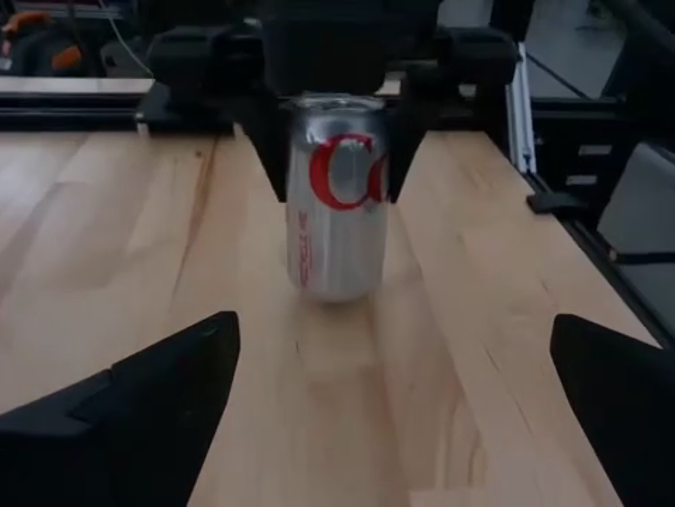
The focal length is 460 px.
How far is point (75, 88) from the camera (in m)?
0.607
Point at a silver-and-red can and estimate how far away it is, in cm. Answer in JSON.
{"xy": [338, 171], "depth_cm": 24.8}
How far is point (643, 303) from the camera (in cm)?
34.2
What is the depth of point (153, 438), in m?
0.070
